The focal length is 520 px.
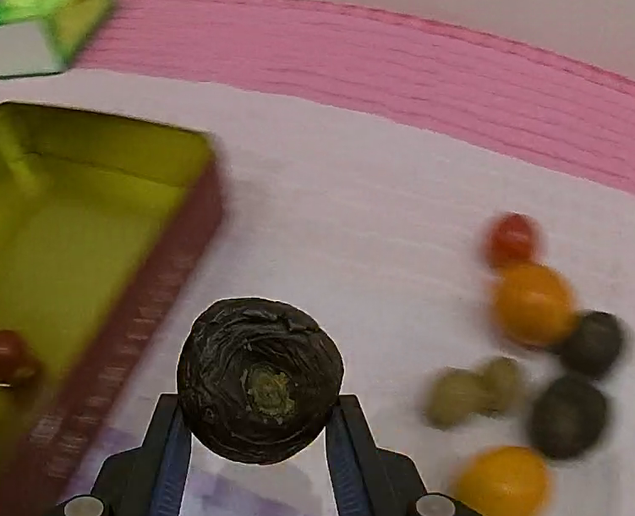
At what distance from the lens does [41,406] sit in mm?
164

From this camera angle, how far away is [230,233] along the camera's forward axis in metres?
0.280

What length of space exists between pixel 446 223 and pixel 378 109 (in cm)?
10.7

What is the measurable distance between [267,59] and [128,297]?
0.840ft

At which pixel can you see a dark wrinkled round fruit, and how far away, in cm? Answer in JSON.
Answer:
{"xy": [260, 387], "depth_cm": 10.8}

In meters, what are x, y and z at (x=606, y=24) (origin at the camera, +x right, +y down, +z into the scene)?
(0.250, -0.197, 0.361)

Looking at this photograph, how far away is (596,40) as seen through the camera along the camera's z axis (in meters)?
0.376

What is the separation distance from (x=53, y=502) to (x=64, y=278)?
12.4 centimetres

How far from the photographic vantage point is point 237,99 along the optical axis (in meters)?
0.358

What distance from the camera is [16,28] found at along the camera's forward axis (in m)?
0.356

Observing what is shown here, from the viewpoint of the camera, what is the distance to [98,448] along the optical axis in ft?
0.669

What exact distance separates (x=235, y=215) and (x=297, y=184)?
0.041 metres

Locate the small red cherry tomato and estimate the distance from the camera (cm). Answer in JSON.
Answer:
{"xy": [2, 356], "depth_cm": 20.6}

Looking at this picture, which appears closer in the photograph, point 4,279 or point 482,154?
point 4,279

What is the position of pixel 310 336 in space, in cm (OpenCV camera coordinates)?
(-0.1, 1.7, 11.3)

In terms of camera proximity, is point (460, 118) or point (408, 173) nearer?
point (408, 173)

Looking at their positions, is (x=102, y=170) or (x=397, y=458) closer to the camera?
(x=397, y=458)

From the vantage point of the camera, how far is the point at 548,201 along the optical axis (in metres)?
0.298

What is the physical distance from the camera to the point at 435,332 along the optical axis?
24.5cm
